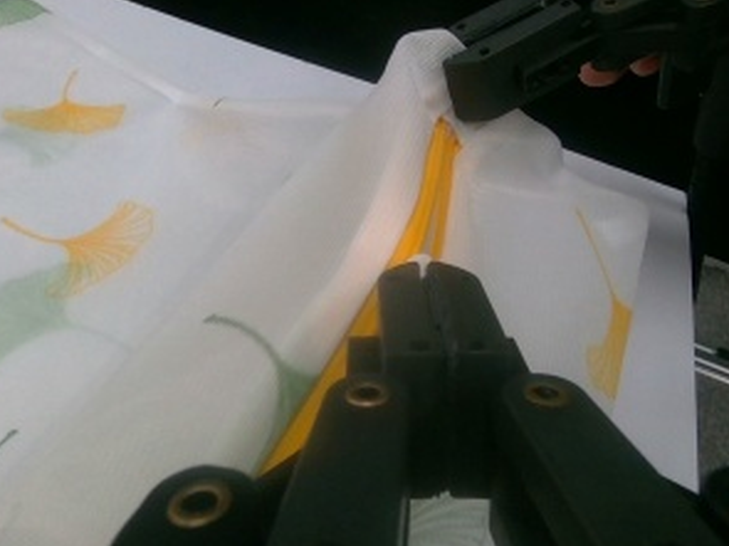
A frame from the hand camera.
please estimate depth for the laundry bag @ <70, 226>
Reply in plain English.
It's roughly 22.4 centimeters from the lens.
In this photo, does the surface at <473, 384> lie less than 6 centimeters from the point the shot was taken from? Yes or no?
no
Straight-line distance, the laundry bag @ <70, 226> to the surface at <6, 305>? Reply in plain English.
About 4.4 centimeters, straight-line.
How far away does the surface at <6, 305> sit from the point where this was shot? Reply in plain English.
It's roughly 19.3 centimeters from the lens.
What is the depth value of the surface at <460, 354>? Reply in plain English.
The depth is 7.8 centimeters.
